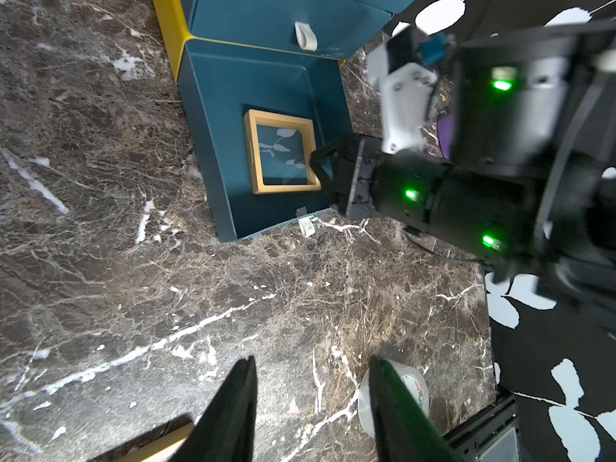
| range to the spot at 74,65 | 0.232 meters |
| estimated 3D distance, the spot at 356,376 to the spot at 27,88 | 0.441 meters |
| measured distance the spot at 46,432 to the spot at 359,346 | 0.315 meters |
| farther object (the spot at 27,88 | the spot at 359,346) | The spot at 359,346 |
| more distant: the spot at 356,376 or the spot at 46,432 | The spot at 356,376 |
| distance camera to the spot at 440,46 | 0.184 meters |
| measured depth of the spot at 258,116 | 0.300 meters |
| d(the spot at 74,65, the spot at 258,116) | 0.163 meters |
